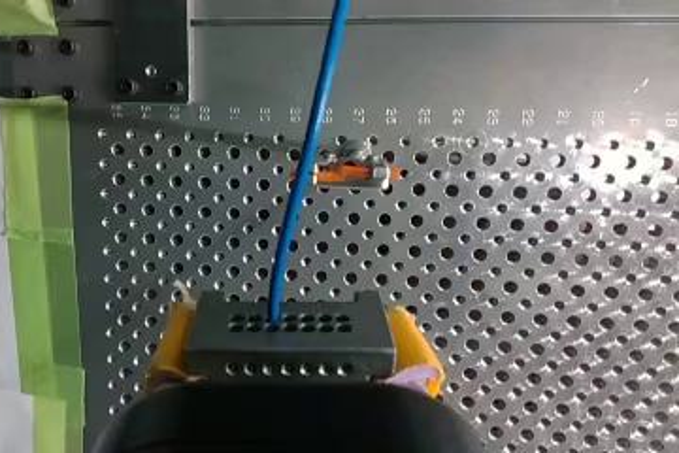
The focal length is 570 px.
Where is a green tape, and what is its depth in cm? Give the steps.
Position in the image: (38, 212)
Endpoints: (31, 100), (54, 397)
Apparent size = sqrt((54 - 31)**2 + (397 - 100)**2) = 298 px
True size ~ 21.6 cm
Depth = focal length * true size / apparent size = 570 * 21.6 / 298 = 41.3 cm
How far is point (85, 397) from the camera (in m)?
0.424
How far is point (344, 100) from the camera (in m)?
0.356
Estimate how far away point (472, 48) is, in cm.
33.9
